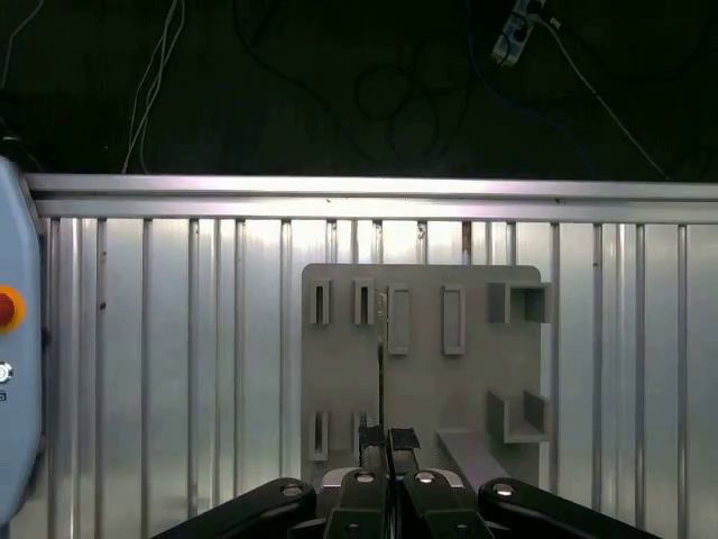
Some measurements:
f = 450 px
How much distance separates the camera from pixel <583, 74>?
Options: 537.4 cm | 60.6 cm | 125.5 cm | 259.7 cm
125.5 cm
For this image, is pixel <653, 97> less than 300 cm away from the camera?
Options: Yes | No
Yes
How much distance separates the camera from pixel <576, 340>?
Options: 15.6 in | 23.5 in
15.6 in
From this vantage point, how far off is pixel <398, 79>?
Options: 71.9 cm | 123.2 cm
123.2 cm
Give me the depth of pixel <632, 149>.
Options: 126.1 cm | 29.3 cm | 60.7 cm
126.1 cm
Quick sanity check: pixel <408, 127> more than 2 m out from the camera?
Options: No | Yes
No
